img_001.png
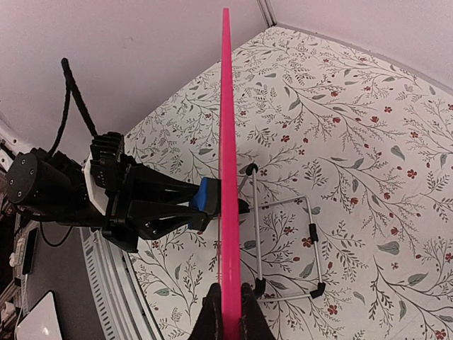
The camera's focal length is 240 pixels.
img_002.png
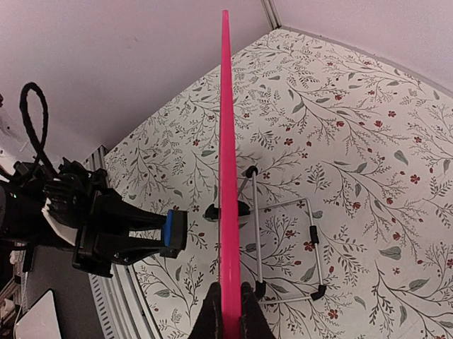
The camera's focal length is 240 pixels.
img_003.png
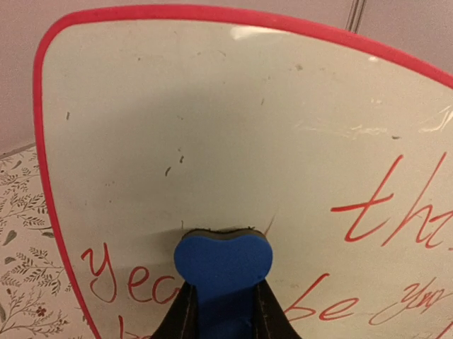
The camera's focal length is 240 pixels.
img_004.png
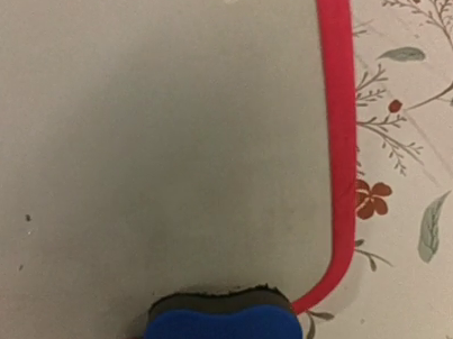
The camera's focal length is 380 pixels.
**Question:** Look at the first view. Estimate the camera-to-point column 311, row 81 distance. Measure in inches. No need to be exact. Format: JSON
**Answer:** {"estimate_in": 19}

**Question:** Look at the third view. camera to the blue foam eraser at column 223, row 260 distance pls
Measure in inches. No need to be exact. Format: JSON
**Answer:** {"estimate_in": 3}

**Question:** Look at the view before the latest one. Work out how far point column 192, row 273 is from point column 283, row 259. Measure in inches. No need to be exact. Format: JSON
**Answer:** {"estimate_in": 2}

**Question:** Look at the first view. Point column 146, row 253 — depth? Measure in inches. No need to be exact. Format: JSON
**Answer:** {"estimate_in": 16}

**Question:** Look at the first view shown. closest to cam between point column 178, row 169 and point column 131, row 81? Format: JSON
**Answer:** {"estimate": "point column 178, row 169"}

